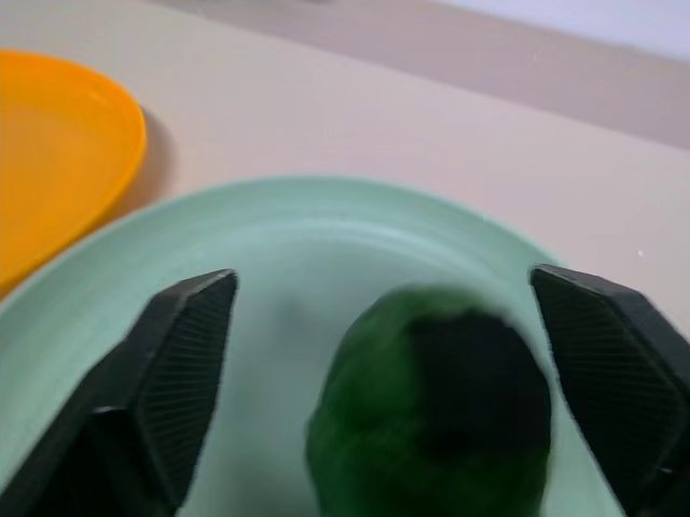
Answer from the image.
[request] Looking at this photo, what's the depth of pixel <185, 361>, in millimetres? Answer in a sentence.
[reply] The z-distance from the camera to pixel <185, 361> is 71 millimetres.
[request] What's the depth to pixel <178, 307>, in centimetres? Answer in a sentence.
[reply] Seen from the camera, pixel <178, 307> lies at a depth of 7.1 centimetres.
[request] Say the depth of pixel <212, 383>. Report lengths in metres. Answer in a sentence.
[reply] The range from the camera to pixel <212, 383> is 0.083 metres.
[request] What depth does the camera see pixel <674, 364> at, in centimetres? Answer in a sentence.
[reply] Pixel <674, 364> appears at a camera distance of 6.0 centimetres.
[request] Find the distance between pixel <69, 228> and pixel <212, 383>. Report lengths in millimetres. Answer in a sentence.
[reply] The segment joining pixel <69, 228> and pixel <212, 383> has a length of 118 millimetres.
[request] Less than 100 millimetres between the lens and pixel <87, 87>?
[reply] no
